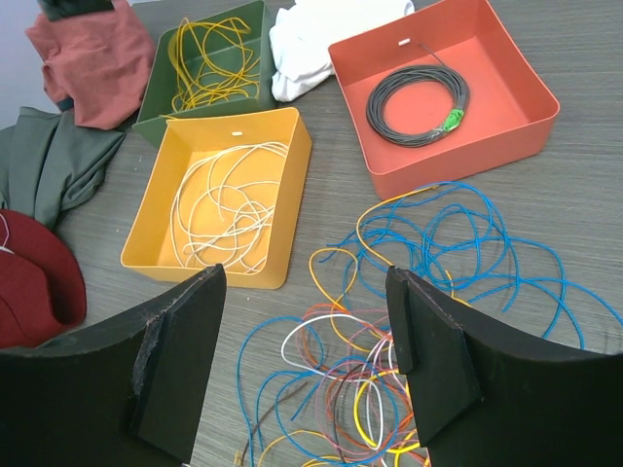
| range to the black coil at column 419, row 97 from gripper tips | 39 centimetres |
